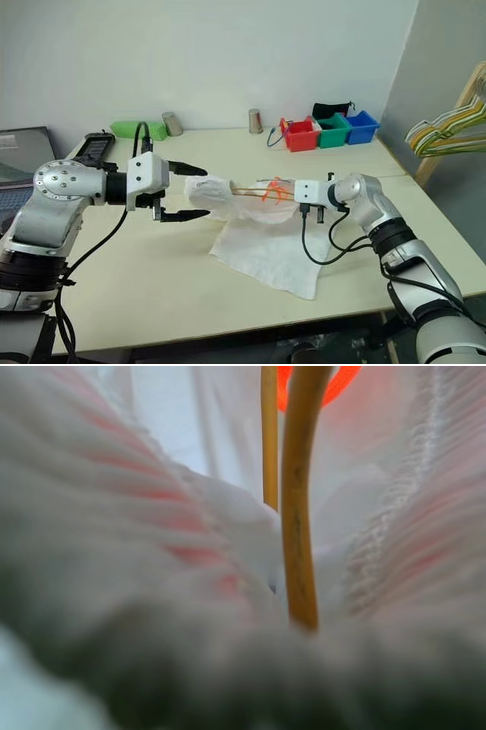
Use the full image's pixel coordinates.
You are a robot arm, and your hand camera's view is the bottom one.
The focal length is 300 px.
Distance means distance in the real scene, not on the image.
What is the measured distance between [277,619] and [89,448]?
0.064 metres

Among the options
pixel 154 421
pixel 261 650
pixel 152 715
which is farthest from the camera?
pixel 154 421

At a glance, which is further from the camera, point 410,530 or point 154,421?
point 154,421

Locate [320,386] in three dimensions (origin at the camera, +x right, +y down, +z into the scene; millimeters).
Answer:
(22, -44, 81)

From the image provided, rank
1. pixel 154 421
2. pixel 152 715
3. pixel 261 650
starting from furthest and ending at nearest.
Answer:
pixel 154 421 > pixel 261 650 > pixel 152 715

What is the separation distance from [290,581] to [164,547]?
4.2 centimetres

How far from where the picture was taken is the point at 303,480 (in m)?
0.094

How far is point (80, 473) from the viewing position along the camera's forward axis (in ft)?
0.208

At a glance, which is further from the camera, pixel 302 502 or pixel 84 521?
pixel 302 502

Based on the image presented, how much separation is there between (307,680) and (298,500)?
5.1 cm

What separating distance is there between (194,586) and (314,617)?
0.039 metres

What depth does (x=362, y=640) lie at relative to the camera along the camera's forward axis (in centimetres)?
8.8

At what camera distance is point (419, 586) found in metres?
0.077

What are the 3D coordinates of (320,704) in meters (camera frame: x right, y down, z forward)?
(0.019, 0.036, 0.069)

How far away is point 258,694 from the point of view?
0.209ft

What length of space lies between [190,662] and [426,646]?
0.206ft

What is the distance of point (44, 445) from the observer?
6.0 cm

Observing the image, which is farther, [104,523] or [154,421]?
[154,421]

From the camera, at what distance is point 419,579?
0.249 ft

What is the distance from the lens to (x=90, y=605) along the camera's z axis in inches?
2.20

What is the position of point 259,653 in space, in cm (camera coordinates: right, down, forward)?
(0.5, 2.5, 7.0)

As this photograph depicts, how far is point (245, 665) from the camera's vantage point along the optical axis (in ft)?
0.219
